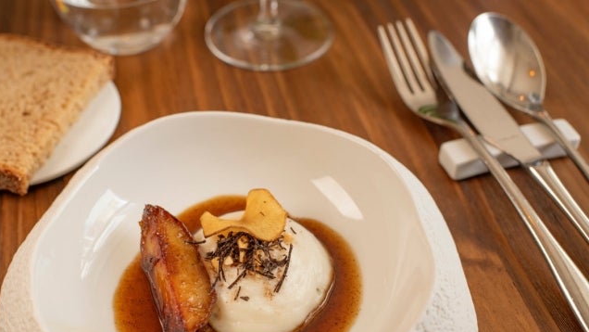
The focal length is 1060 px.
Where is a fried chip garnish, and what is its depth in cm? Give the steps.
Position in the image: (252, 218)
Edges: (202, 226), (287, 212)
Size in pixels = √((287 − 202)² + (226 − 212)²) = 86 px
True size ≈ 4.3 cm
Distance from the camera = focal length × true size ÷ size in pixels = 1060 × 4.3 ÷ 86 = 53.0 cm
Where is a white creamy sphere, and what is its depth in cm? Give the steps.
Position in the image: (261, 292)
Edges: (209, 321), (330, 257)
Size in pixels = √((330 − 209)² + (321 − 257)²) = 137 px
True size ≈ 6.7 cm
Distance from the camera = focal length × true size ÷ size in pixels = 1060 × 6.7 ÷ 137 = 51.8 cm
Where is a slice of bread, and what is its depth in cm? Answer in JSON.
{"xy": [13, 105], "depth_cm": 69.0}
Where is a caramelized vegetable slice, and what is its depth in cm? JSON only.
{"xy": [175, 275], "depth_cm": 52.0}
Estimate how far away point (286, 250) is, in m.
0.535
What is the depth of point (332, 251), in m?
0.566
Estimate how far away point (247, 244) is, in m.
0.528
